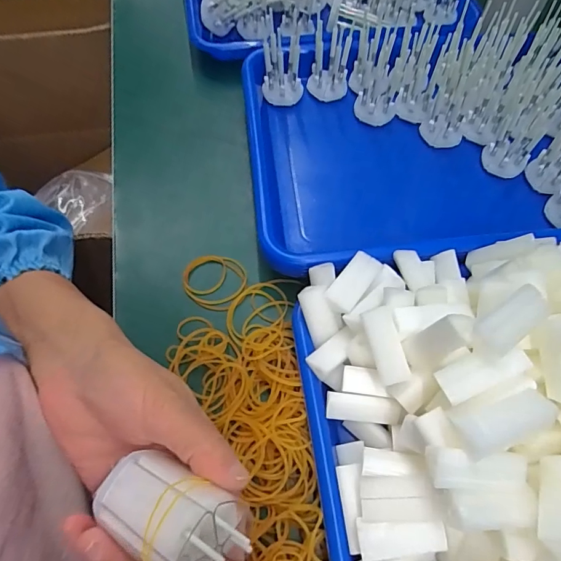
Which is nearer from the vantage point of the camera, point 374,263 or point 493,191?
point 374,263

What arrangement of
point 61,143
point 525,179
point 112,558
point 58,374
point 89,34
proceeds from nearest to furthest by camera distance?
point 112,558, point 58,374, point 525,179, point 89,34, point 61,143

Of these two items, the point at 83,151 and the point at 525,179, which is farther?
the point at 83,151

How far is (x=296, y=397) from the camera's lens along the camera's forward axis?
0.899 ft

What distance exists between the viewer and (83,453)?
22.3 cm

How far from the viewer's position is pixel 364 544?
22.1cm

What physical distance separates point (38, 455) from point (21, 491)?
0.067 ft

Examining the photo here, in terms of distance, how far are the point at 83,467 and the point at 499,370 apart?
219mm

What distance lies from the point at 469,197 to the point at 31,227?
356mm

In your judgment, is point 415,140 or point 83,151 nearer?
point 415,140

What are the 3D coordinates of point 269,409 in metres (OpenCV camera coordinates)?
(-0.006, 0.084, 0.275)

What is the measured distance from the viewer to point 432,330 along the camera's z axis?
0.22 metres

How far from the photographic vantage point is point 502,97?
14.41 inches

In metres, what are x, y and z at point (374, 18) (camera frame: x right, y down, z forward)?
(0.109, -0.300, 0.475)

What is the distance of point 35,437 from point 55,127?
633mm

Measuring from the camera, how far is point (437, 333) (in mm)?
219

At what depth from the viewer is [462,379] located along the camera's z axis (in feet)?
0.69

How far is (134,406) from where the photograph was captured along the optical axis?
0.661ft

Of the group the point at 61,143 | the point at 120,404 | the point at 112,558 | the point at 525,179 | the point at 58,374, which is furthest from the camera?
the point at 61,143

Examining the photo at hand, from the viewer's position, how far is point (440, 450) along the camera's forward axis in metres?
0.19

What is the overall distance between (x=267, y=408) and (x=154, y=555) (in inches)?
4.95

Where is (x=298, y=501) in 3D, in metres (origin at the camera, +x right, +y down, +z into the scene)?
(0.011, 0.134, 0.255)

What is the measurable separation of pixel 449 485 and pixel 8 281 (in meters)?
0.28
